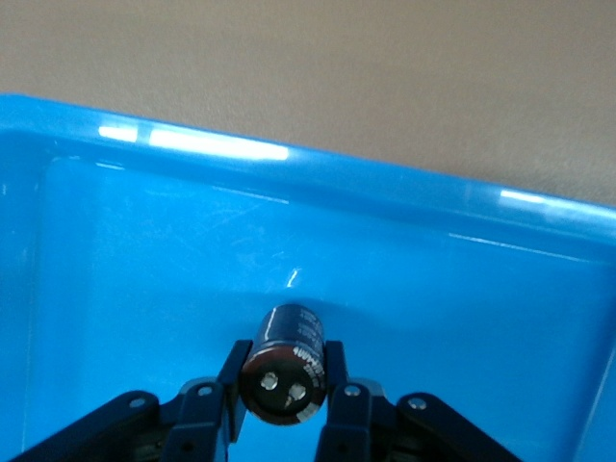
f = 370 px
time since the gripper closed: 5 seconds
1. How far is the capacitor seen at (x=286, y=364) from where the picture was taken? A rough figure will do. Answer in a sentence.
Looking through the camera, the capacitor seen at (x=286, y=364) is about 0.13 m away.
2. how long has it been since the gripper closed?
it's been 5 seconds since the gripper closed.
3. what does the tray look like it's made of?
it looks like it's made of shiny plastic.
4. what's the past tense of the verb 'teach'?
taught
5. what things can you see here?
a capacitor, a blue tray, black gripper fingers and a tan surface
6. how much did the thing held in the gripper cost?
can't tell from the photo
